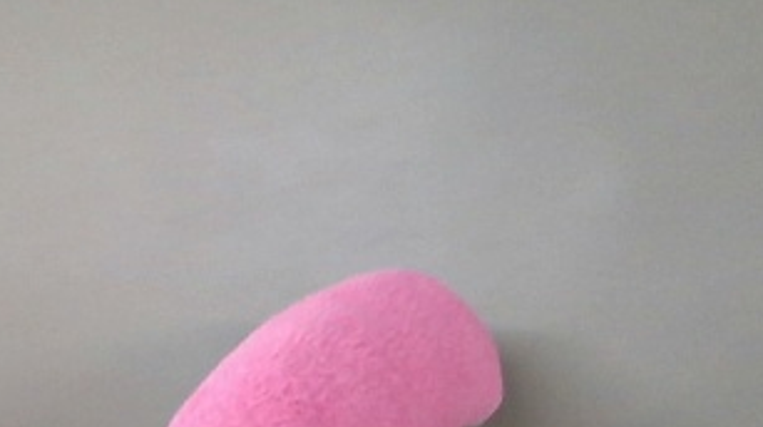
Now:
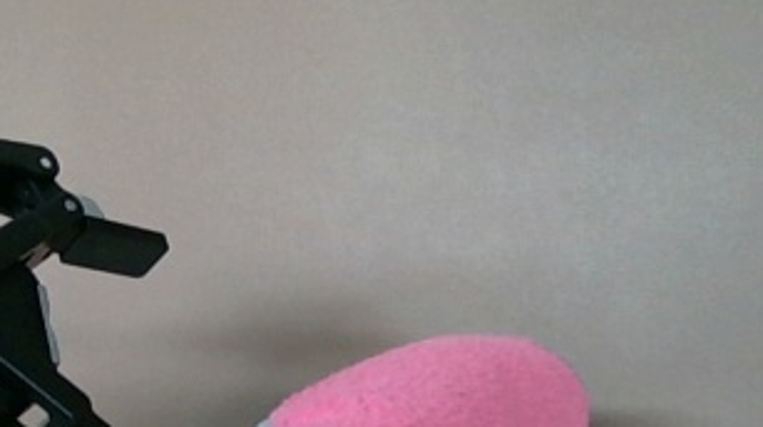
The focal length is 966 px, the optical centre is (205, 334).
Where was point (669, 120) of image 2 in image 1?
[341, 221]
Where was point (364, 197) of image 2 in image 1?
[81, 278]
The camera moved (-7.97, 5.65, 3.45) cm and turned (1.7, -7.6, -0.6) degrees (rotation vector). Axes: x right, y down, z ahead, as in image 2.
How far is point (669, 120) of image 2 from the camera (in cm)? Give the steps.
Match in image 1: (341, 221)
Lens distortion: small
Without the rotation = (341, 221) rotated by (-1.7, 7.6, 0.6) degrees = (475, 249)
Disparity in x = 475 - 669 = -194 px
Pixels from centre = 475 - 205 = 270 px
Depth = (focal length × move right - pixels from centre × move ahead) / disparity = (966 × (-7.97) - 270 × 3.45) / (-194) = (-7699.02 - 931.5) / (-194) = -8630.52 / (-194) = 44.5 cm
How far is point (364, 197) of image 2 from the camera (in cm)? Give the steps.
Match in image 1: (81, 278)
Lens distortion: small
Without the rotation = (81, 278) rotated by (-1.7, 7.6, 0.6) degrees = (210, 306)
Disparity in x = 210 - 364 = -154 px
Pixels from centre = 210 - 205 = 5 px
Depth = (focal length × move right - pixels from centre × move ahead) / disparity = (966 × (-7.97) - 5 × 3.45) / (-154) = (-7699.02 - 17.25) / (-154) = -7716.27 / (-154) = 50.1 cm
